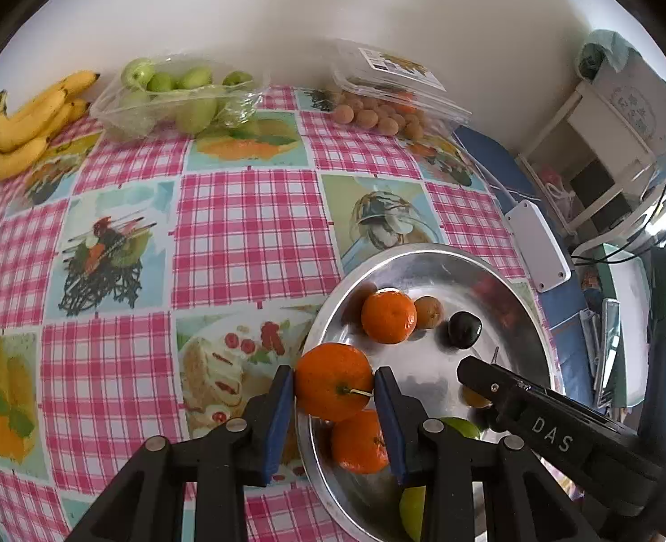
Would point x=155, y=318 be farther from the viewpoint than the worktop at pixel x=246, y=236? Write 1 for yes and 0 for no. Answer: 0
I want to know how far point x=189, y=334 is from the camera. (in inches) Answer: 6.1
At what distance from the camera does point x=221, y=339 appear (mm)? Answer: 161
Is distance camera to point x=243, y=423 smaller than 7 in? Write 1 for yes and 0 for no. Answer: 1
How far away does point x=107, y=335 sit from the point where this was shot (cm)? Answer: 13.6
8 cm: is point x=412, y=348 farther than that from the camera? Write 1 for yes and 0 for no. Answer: 1
